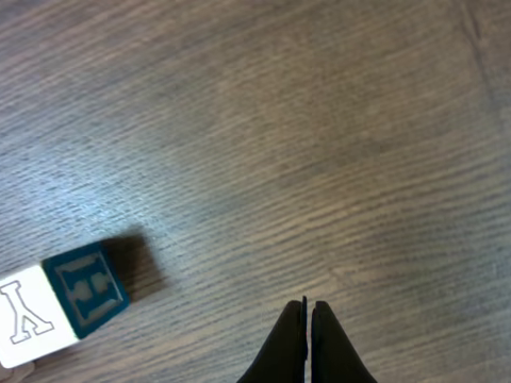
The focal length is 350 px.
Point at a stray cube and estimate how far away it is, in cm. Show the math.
Position in the image: (48, 303)
Edge pixels: (33, 265), (68, 345)
Size in pixels = √((68 − 33)² + (345 − 265)²) = 87 px
Actual size ≈ 2.9 cm
Distance = focal length × actual size / size in pixels = 350 × 2.9 / 87 = 11.7 cm
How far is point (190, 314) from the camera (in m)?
0.140
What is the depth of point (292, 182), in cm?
13.1
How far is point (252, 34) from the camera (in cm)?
12.6
